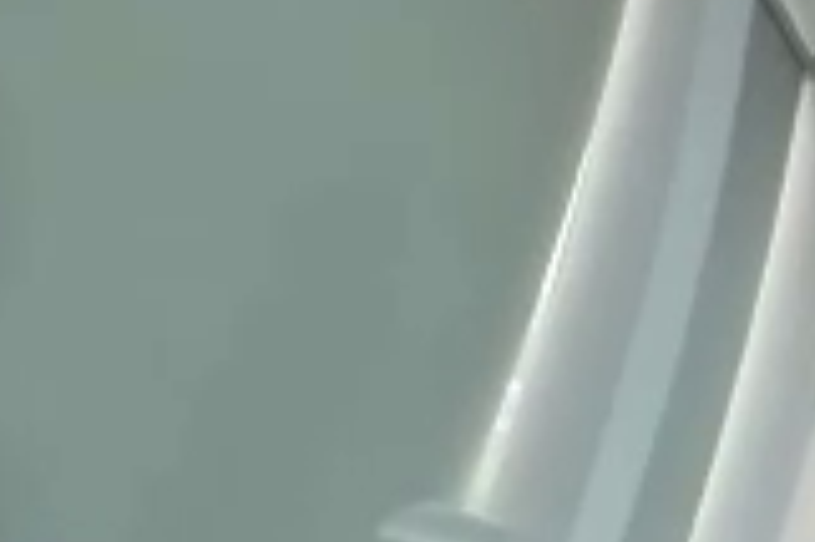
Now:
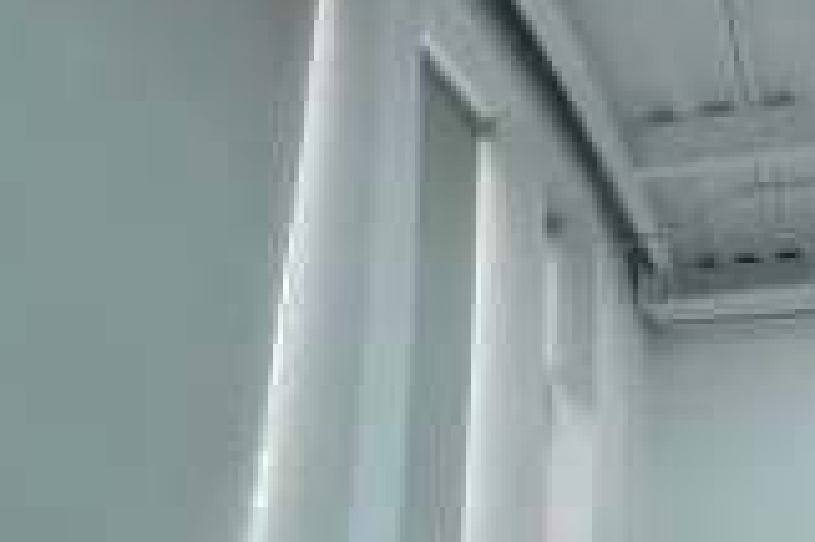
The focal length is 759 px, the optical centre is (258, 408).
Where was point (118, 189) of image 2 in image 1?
[420, 62]
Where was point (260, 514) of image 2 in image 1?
[503, 427]
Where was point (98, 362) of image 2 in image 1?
[372, 236]
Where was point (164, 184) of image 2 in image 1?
[467, 65]
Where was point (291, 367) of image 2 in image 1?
[565, 282]
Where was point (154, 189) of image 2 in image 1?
[456, 69]
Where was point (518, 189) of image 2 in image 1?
out of view
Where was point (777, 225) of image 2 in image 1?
out of view
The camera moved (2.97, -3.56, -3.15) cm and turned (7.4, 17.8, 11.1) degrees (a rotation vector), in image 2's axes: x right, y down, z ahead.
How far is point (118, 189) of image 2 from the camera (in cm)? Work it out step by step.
Same point in image 1: (420, 62)
Lens distortion: too large to triangulate
Depth ≈ 122.6 cm
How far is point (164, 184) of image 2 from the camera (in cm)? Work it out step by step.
Same point in image 1: (467, 65)
Lens distortion: too large to triangulate
Depth ≈ 132.1 cm
